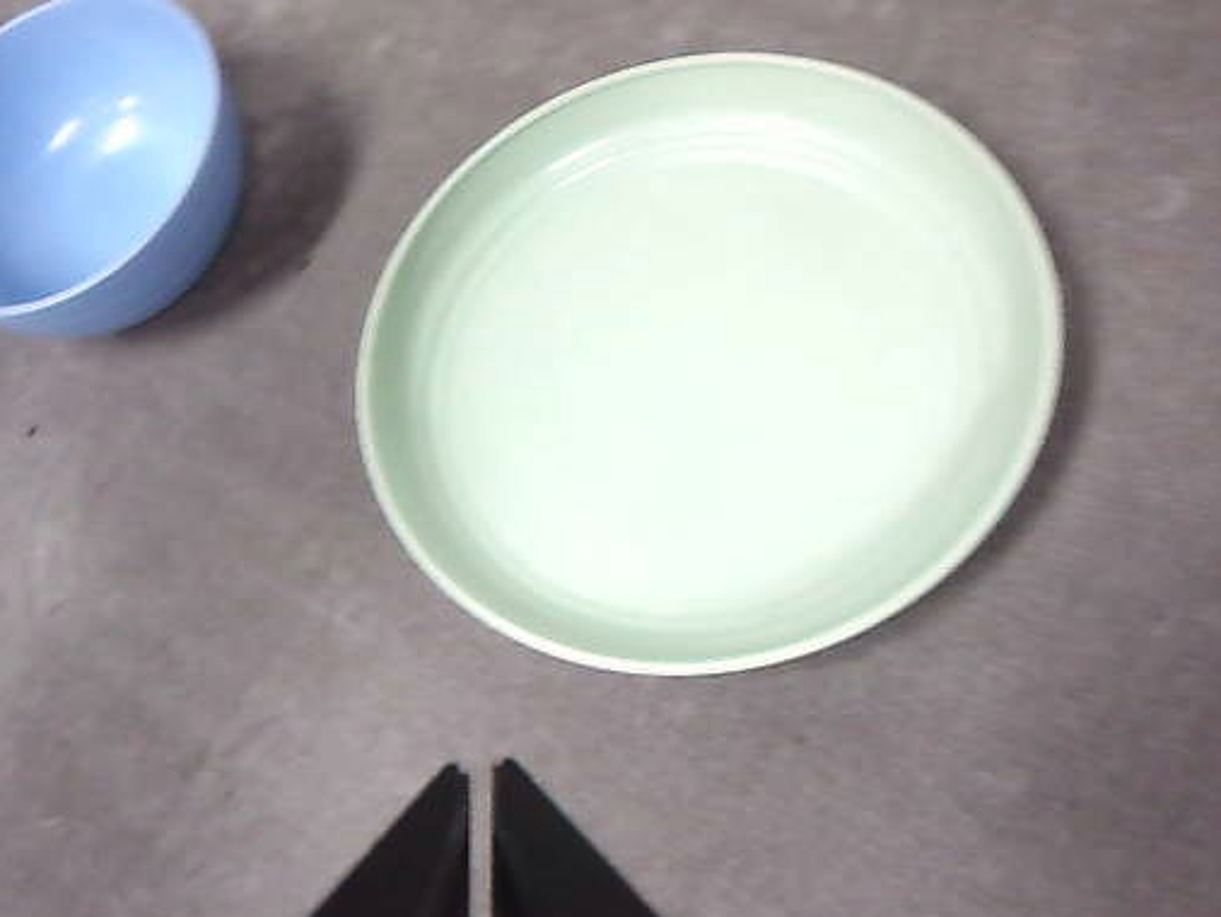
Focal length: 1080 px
Width of the plate please. Report lengths in millimeters.
=> 201 millimetres
Who's farther from the camera here, the bowl or the plate?
=> The bowl
